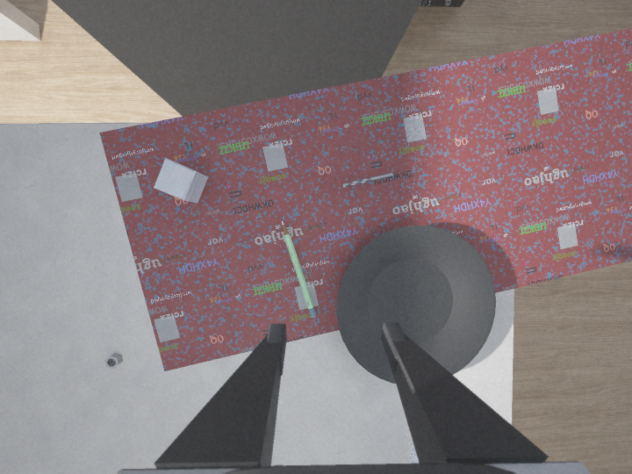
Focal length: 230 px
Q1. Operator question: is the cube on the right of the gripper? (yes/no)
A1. No.

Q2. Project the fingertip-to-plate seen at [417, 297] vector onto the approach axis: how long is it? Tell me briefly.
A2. Roughly 12.9 centimeters ahead of the tips.

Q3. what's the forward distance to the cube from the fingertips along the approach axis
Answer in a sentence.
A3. It's 14.2 centimeters.

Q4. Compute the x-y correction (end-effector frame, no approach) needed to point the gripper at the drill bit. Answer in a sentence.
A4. Shift 5.5 centimeters right and 3.7 centimeters up.

